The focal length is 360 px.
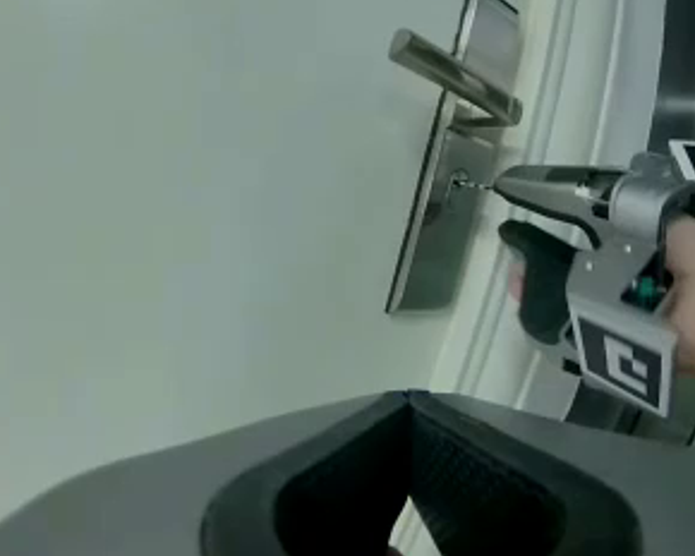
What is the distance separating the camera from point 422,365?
0.379 m

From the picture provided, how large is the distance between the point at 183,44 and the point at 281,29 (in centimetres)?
7.2

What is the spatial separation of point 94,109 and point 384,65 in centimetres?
22.0

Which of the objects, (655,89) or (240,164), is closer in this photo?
(240,164)

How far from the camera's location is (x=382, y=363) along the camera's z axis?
35.4cm

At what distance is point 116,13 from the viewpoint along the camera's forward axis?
0.186 m

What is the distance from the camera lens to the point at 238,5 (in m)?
0.212

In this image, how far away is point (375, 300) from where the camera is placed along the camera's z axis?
33.0cm

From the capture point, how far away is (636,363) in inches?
5.35

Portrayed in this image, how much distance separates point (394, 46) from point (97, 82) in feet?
0.661

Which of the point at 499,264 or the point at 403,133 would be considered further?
the point at 499,264

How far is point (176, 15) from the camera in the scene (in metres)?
0.200

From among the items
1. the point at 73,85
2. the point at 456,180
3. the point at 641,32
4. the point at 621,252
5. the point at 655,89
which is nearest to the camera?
the point at 621,252

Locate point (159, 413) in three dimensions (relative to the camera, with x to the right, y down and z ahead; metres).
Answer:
(-0.154, 0.113, 0.284)

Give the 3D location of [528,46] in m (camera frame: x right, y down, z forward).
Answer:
(0.188, -0.242, 0.302)

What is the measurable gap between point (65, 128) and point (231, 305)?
0.564 ft

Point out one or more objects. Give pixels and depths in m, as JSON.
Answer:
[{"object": "lock plate", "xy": [437, 233], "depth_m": 0.328}, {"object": "key", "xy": [466, 183], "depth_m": 0.322}]

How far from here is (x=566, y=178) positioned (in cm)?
19.9
